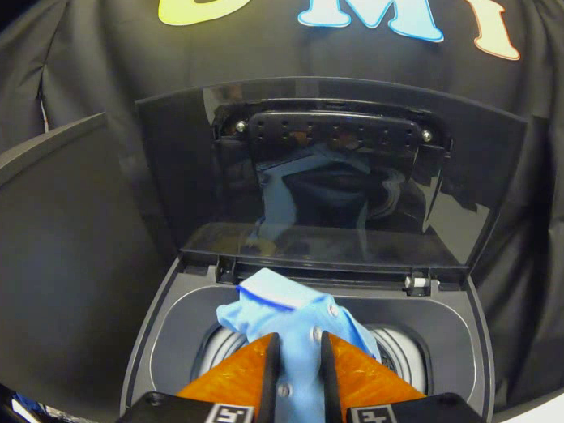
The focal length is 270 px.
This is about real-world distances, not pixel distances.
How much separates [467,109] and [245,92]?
179 millimetres

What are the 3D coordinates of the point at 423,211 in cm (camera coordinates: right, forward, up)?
(13.6, 23.2, 0.2)

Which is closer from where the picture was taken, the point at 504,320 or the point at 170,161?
the point at 170,161

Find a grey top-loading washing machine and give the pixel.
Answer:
(171, 318)

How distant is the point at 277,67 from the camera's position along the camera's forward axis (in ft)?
1.736

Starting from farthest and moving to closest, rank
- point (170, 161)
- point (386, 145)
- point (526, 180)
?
point (526, 180)
point (170, 161)
point (386, 145)

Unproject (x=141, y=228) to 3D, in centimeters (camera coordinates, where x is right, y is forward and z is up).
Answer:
(-19.6, 33.2, -2.3)

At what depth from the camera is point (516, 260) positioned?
0.638m

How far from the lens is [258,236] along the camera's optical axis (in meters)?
0.286

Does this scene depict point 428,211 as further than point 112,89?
No

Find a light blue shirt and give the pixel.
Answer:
(284, 312)

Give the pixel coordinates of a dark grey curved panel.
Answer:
(49, 255)

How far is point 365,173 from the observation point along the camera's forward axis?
21.9cm

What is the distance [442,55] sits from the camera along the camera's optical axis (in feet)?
1.438

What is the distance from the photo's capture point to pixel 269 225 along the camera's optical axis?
0.906ft

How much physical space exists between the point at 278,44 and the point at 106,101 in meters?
0.533

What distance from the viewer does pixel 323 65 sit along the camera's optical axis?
0.507 meters

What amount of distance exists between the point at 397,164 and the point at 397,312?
0.196 metres

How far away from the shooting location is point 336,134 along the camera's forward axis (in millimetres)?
201

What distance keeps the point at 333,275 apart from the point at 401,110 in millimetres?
215
